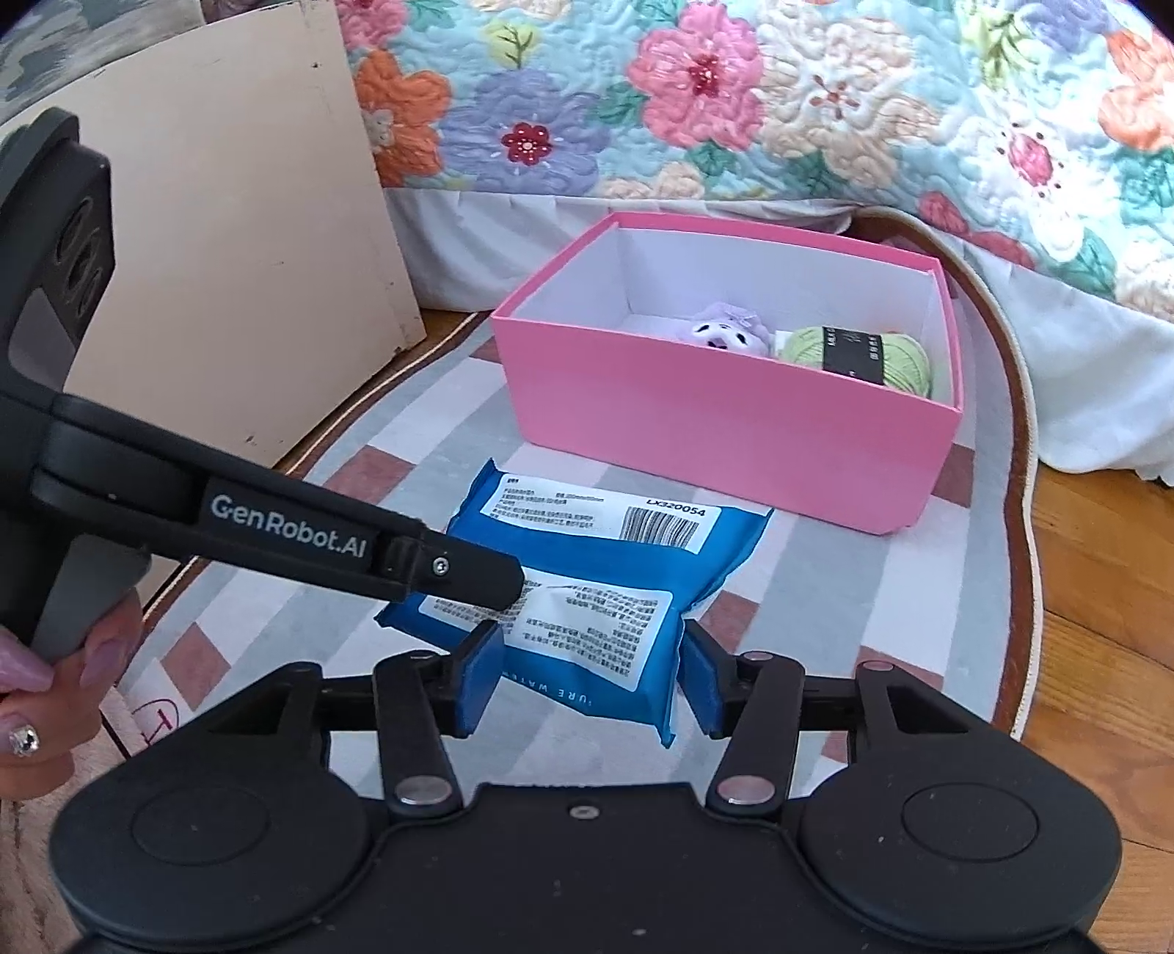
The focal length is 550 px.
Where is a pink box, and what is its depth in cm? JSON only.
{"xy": [601, 379], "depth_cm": 32.6}
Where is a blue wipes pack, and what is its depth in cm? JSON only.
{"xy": [617, 568], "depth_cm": 14.8}
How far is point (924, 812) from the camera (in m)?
0.046
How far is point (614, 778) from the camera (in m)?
0.243
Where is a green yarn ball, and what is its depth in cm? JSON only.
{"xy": [907, 365], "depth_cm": 30.6}
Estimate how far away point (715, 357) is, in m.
0.275
